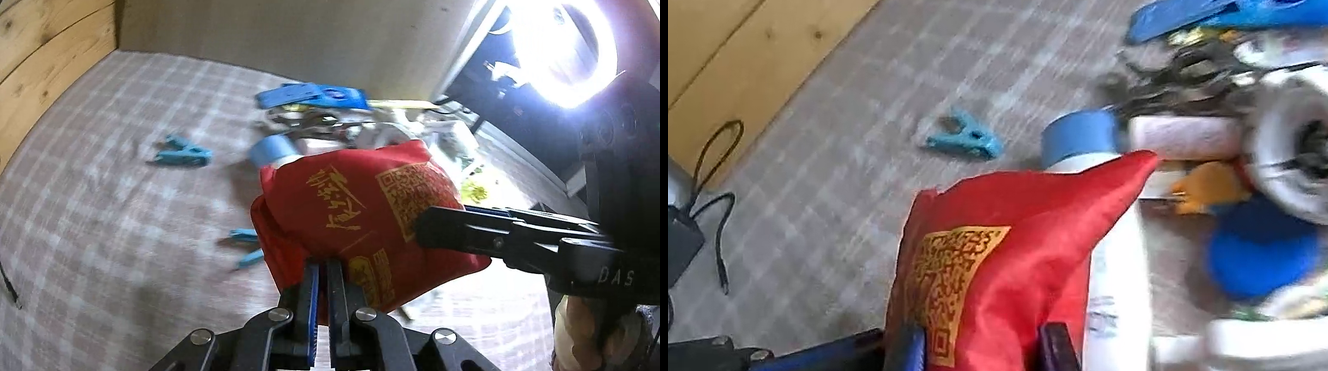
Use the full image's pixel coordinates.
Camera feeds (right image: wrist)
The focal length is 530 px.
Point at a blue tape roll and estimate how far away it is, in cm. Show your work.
Pixel: (1080, 134)
Opposite edges: (1041, 145), (1117, 128)
Size in pixels = sqrt((1117 - 1041)^2 + (145 - 128)^2) = 78 px
True size ≈ 4.0 cm
Distance = focal length * true size / size in pixels = 530 * 4.0 / 78 = 27.2 cm
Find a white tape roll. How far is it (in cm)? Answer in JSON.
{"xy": [1320, 143], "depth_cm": 17.1}
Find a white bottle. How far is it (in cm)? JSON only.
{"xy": [1118, 288], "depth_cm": 21.0}
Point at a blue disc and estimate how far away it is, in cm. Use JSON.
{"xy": [1264, 258], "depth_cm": 18.9}
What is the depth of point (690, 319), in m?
0.392
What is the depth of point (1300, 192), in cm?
17.4
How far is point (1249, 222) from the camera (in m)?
0.203
